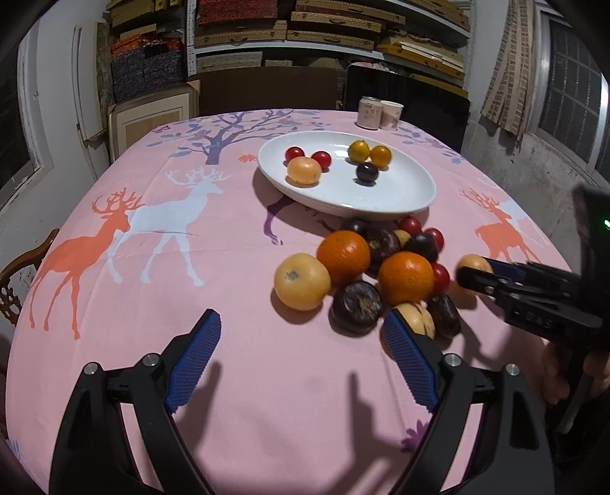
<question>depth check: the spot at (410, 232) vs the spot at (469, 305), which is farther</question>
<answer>the spot at (410, 232)</answer>
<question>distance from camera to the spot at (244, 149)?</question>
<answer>39.5 centimetres</answer>
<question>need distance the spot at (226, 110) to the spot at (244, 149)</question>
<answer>104.2 centimetres</answer>
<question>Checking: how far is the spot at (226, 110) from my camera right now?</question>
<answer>114.9 centimetres</answer>
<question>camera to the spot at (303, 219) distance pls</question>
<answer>26.2 centimetres</answer>
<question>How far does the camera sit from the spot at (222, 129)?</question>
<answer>48.4 centimetres</answer>
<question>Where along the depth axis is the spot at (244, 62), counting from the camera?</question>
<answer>102.0 centimetres</answer>
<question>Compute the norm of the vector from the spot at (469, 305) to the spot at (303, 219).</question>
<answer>20.3 centimetres</answer>
